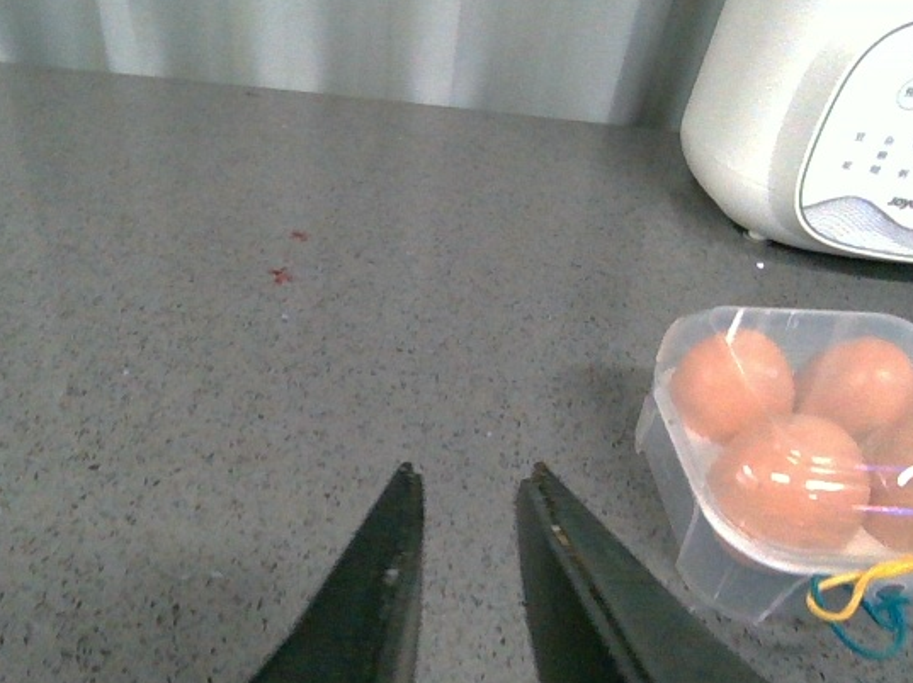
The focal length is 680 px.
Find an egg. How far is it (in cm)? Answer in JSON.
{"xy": [731, 381], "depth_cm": 22.6}
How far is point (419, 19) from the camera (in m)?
0.613
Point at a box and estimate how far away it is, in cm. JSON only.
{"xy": [747, 564], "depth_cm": 20.2}
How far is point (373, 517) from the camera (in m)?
0.085
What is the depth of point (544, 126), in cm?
65.6
